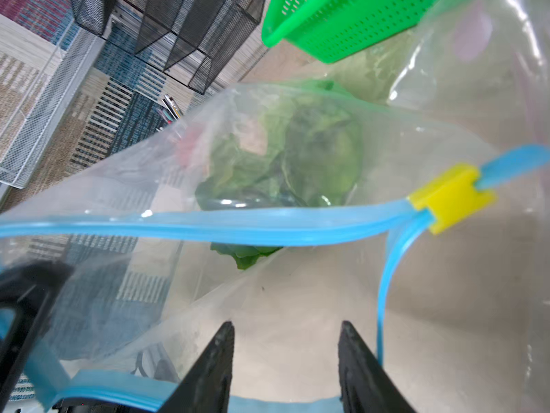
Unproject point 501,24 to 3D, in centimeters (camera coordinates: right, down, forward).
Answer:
(17.2, -12.9, 16.5)

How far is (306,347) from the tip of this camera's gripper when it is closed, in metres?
0.149

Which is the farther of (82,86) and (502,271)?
(82,86)

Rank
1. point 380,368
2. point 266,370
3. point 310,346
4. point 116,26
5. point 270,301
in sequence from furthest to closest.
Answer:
point 116,26 → point 270,301 → point 266,370 → point 310,346 → point 380,368

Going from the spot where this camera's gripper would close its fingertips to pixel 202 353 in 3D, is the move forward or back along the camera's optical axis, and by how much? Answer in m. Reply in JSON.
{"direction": "back", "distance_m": 0.019}

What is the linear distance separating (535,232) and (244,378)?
298 millimetres

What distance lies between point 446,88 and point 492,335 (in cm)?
17.2

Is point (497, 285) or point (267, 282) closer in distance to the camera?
point (497, 285)

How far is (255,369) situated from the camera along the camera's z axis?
27.0 centimetres

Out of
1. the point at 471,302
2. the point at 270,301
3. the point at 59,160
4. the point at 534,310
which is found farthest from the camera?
the point at 59,160

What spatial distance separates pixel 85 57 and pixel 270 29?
1.828ft

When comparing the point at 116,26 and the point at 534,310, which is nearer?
the point at 534,310

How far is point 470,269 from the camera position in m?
0.139

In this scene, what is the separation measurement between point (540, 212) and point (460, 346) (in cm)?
8.4

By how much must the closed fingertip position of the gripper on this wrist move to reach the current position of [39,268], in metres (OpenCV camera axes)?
(-0.113, -0.023, 0.017)

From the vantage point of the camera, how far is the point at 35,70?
0.584 meters

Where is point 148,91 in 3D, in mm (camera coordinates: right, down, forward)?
(-381, -324, 719)

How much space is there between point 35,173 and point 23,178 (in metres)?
0.063

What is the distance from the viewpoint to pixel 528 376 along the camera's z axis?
0.357 ft

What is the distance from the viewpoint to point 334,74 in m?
0.327

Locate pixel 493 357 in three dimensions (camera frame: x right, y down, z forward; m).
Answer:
(0.119, 0.077, 0.120)

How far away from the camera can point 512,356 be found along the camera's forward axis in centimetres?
11.5

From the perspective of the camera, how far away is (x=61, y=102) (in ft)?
1.881

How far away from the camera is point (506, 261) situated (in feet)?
0.416

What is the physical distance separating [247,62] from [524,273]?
29.98 inches

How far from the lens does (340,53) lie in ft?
0.993

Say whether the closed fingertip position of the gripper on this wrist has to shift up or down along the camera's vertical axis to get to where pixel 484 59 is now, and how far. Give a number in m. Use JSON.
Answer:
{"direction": "up", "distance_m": 0.155}
